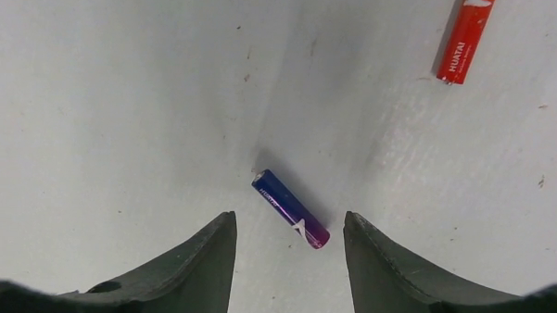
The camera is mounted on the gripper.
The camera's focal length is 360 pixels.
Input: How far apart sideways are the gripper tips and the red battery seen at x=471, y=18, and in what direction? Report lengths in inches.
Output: Right: 2.5 in
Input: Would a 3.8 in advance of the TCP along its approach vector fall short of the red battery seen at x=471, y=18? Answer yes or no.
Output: No
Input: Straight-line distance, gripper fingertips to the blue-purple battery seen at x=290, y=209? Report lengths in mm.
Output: 10 mm
